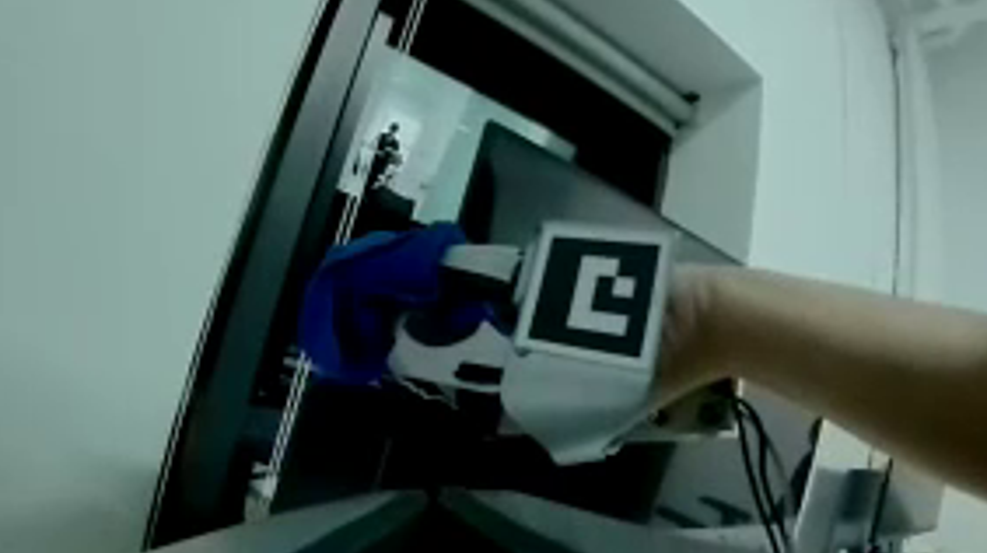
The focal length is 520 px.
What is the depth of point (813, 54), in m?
1.19
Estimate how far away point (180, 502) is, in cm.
64.7
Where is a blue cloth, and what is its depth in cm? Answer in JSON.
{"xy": [379, 281], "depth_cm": 28.4}
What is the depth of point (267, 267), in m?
0.74
